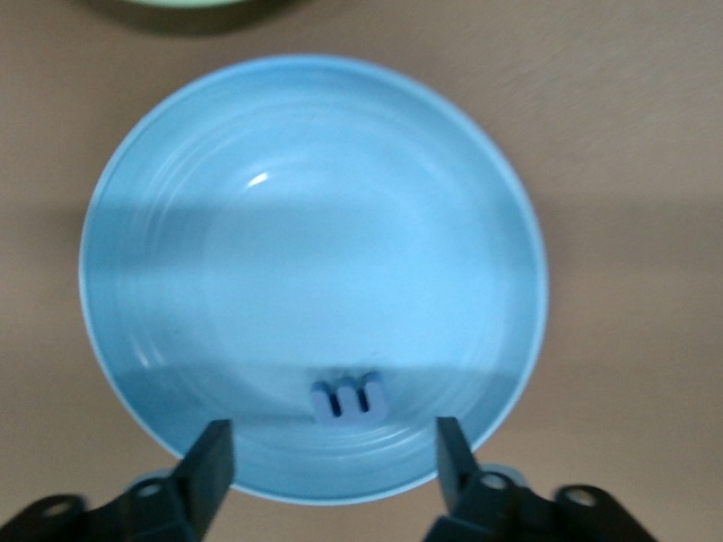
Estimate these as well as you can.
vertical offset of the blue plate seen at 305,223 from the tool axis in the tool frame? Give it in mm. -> You'd move 78 millimetres up.
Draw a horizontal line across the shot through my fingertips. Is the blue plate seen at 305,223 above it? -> Yes.
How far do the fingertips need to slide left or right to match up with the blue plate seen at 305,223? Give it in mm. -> 15 millimetres to the left, approximately.
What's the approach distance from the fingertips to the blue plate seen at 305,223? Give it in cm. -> Looks like 4.2 centimetres.
